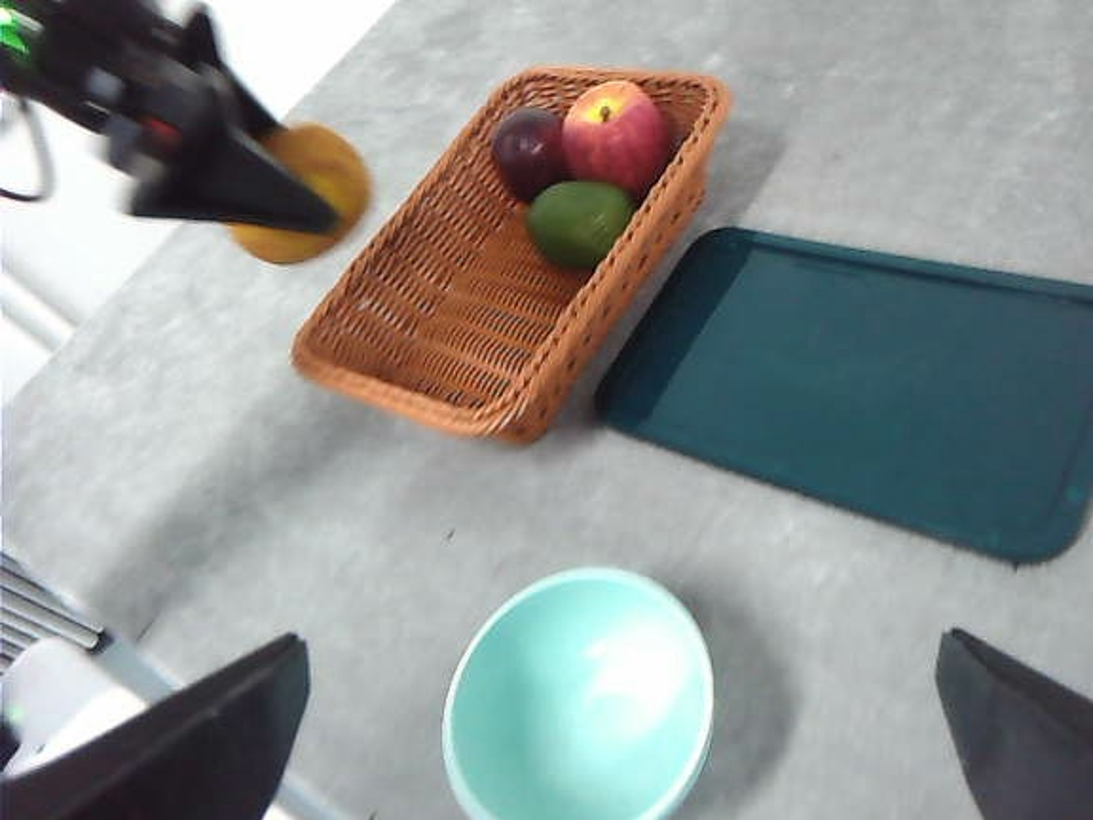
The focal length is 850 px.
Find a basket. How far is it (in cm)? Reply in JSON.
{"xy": [511, 247], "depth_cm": 60.7}
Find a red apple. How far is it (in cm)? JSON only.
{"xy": [615, 135], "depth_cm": 53.2}
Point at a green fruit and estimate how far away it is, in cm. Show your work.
Location: (579, 223)
Edges: (547, 259), (600, 182)
Span in pixels = sqrt((600 - 547)^2 + (259 - 182)^2) = 93 px
Real span ≈ 5.7 cm
Depth = focal length * real span / span in pixels = 850 * 5.7 / 93 = 52.1 cm
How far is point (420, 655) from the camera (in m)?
0.463
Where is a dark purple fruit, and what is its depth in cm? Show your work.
Location: (530, 147)
Edges: (499, 172), (563, 126)
Span in pixels = sqrt((563 - 499)^2 + (172 - 126)^2) = 79 px
Real span ≈ 5.3 cm
Depth = focal length * real span / span in pixels = 850 * 5.3 / 79 = 57.0 cm
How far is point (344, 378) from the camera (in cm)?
50.9
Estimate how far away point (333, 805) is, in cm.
43.3
